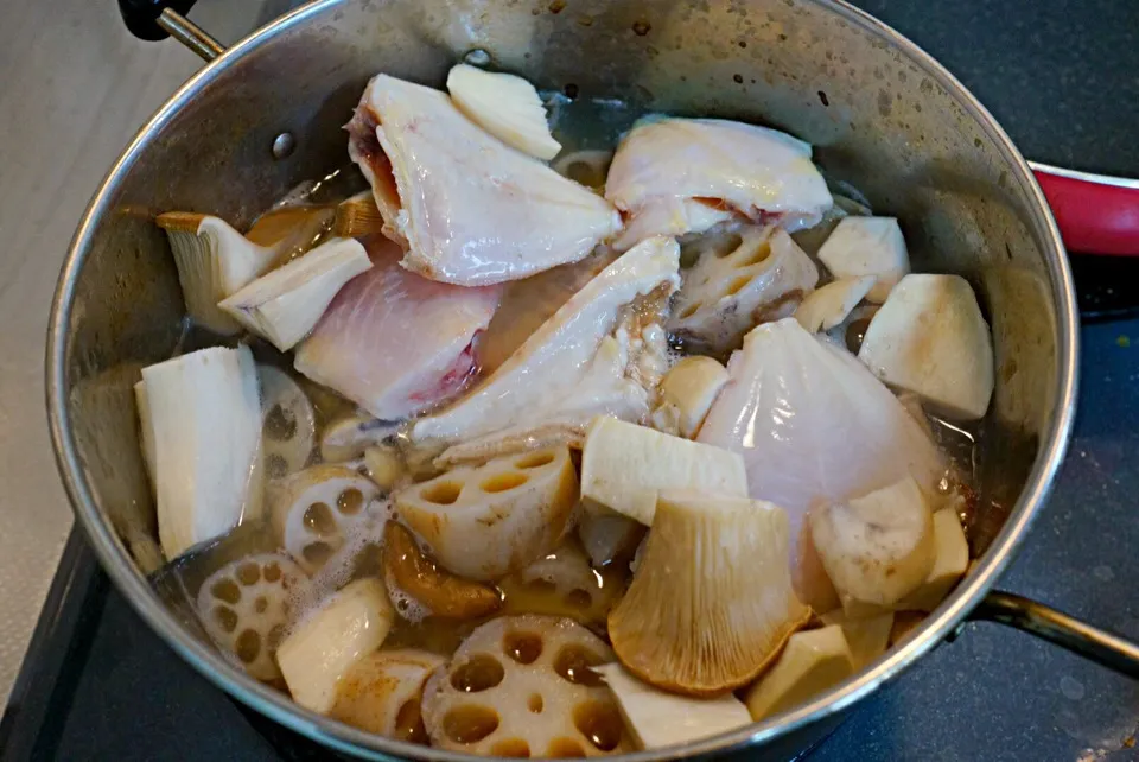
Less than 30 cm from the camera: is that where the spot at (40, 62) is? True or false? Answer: False
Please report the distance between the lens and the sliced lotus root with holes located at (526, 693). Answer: 37.1 cm
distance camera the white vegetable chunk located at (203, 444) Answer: 41.0 cm
